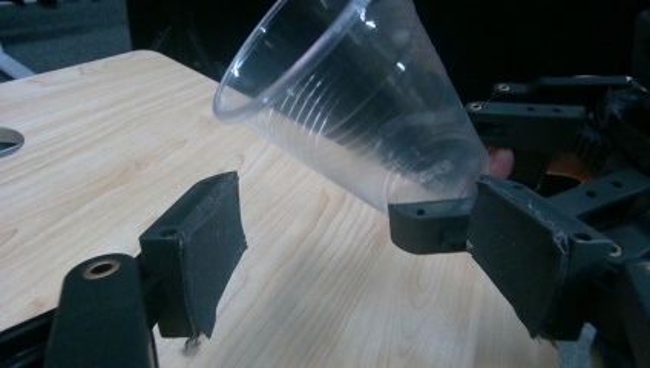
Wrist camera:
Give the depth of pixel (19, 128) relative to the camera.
Roughly 0.313 meters

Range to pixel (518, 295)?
Roughly 0.078 meters

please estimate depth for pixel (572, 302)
Roughly 0.068 meters

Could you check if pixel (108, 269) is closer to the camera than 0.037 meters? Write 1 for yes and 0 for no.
0

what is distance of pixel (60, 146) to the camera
Roughly 0.309 meters

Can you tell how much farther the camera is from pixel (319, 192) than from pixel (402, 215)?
Roughly 0.235 meters

